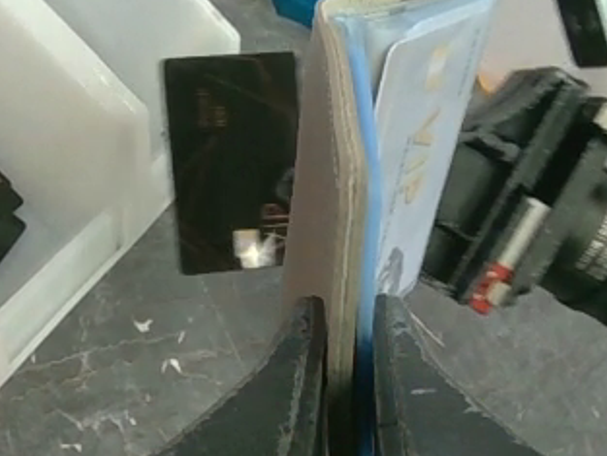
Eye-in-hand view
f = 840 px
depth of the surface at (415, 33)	174 millimetres
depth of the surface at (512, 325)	688 millimetres
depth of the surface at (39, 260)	395 millimetres
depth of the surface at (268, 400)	97 millimetres
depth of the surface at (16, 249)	394 millimetres
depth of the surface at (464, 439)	83 millimetres
